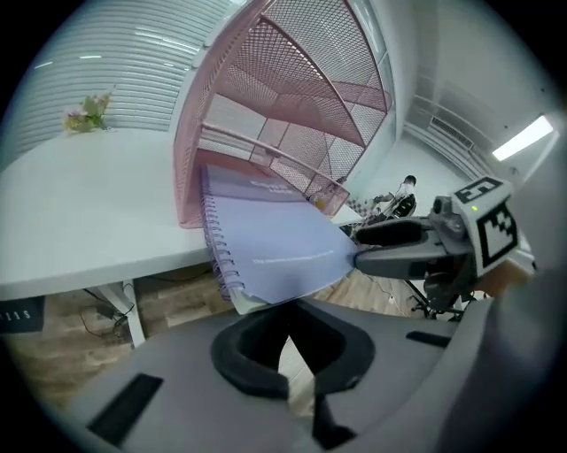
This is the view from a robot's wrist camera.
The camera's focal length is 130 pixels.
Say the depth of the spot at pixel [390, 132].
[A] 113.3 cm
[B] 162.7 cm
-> [B]
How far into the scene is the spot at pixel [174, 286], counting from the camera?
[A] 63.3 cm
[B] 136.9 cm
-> [A]
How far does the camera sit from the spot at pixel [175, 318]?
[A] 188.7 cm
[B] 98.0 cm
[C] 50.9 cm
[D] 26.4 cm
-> [C]
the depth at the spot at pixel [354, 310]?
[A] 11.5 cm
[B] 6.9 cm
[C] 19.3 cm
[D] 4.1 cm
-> [B]
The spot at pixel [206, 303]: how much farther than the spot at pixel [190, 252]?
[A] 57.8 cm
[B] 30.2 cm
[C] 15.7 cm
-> [A]
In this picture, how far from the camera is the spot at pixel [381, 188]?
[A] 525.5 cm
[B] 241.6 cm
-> [B]
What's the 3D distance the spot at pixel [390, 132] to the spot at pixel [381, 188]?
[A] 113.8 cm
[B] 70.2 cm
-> [A]
